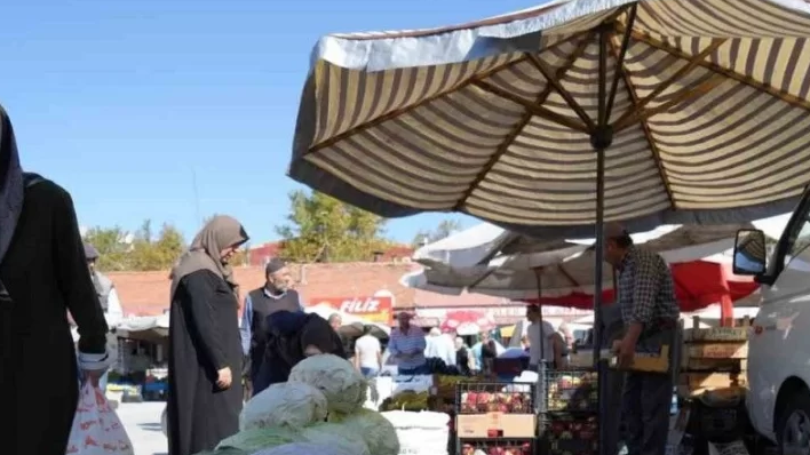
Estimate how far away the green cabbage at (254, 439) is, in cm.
325.2
